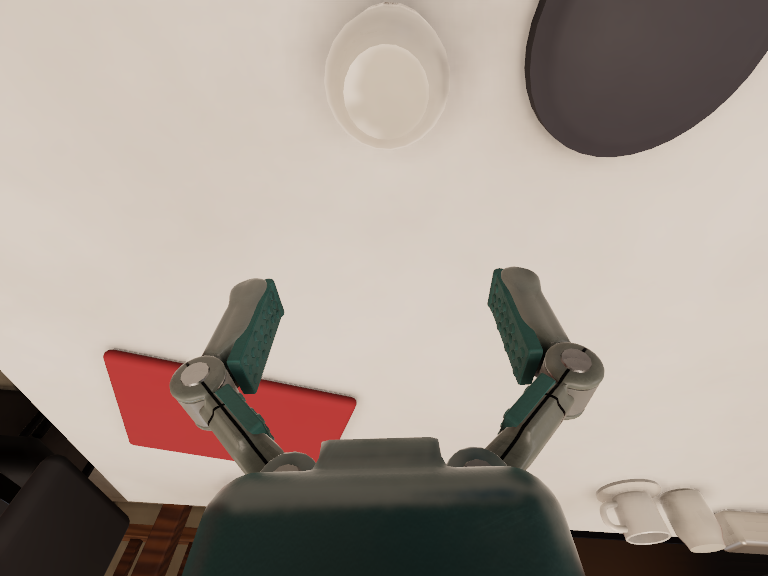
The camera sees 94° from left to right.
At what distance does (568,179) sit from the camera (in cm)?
28.7

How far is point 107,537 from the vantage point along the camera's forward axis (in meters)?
0.941

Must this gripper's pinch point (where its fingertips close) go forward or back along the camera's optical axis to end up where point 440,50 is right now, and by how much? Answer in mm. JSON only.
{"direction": "forward", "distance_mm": 47}

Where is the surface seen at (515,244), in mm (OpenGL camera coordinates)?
(121, 40, -328)

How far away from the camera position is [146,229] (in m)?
0.329

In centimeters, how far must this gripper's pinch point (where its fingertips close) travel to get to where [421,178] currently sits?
19.4

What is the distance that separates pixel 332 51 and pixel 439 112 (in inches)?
2.31

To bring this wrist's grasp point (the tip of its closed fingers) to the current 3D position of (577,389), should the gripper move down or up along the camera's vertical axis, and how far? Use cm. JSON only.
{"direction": "down", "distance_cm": 2.3}

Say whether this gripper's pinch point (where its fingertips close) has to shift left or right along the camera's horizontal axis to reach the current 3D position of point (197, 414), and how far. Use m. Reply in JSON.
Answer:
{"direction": "left", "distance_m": 0.046}

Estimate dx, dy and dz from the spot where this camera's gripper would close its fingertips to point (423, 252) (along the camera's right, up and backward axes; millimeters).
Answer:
(37, 34, -217)

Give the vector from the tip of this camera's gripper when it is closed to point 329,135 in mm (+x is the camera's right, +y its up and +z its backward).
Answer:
(-41, 116, -150)

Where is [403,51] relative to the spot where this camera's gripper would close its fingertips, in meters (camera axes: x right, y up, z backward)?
(0.009, 0.103, -0.035)

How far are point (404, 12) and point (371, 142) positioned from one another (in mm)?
56

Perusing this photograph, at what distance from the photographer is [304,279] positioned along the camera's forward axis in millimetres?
362

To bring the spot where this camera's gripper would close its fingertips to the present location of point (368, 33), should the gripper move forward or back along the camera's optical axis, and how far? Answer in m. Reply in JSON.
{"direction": "forward", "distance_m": 0.034}

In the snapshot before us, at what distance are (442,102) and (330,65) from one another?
57mm

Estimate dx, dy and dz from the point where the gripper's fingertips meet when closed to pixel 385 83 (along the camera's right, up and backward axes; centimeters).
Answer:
(0.1, 9.4, -4.3)

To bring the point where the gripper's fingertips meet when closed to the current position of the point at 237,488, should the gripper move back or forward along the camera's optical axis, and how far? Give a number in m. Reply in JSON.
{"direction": "back", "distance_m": 0.064}

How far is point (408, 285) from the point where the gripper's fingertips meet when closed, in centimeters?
24.4

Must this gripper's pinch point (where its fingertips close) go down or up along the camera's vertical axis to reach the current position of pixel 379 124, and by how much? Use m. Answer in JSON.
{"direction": "up", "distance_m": 0.080}
